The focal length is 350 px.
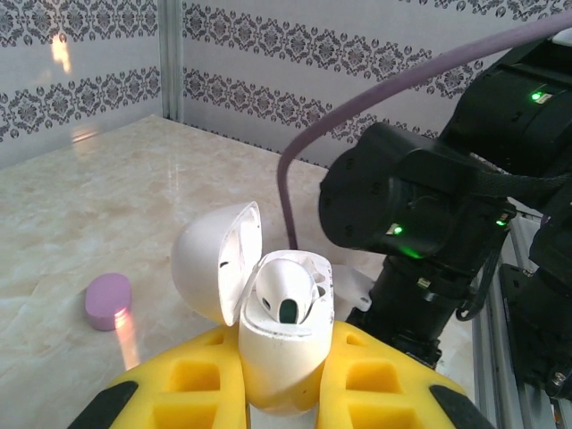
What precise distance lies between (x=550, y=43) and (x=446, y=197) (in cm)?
10.9

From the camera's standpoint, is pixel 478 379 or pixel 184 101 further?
pixel 184 101

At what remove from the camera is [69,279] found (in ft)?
1.26

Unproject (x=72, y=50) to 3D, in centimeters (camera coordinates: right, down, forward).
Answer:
(-36.1, -29.1, 60.6)

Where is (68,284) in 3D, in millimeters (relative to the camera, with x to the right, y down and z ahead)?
(-229, 73, 377)

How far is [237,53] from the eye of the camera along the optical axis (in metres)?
0.75

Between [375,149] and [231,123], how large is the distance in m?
0.70

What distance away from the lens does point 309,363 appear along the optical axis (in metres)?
0.07

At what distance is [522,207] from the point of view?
66.1cm

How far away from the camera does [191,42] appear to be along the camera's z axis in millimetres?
784

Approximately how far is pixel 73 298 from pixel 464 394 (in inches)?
15.53

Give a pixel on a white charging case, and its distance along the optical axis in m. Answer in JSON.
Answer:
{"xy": [279, 353], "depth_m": 0.068}

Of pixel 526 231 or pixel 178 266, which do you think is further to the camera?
pixel 526 231

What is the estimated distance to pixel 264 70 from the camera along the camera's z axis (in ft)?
2.45

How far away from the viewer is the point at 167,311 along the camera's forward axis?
1.203 feet

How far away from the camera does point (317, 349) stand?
2.74 inches

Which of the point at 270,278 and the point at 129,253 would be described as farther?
the point at 129,253

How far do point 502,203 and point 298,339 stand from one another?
0.20m
